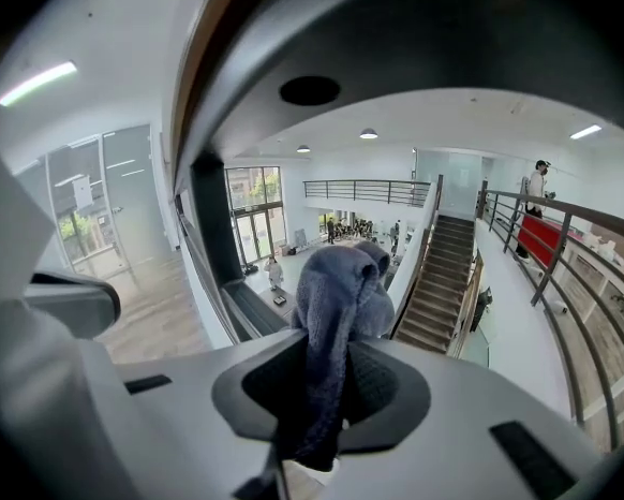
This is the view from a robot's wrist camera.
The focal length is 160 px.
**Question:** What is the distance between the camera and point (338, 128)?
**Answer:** ~18.7 feet

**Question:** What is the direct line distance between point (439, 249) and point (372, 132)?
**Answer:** ~12.6 feet

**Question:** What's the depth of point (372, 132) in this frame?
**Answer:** ~12.8 feet

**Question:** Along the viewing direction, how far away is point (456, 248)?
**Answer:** ~11.6 feet

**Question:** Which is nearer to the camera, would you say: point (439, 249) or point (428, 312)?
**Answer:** Point (428, 312)

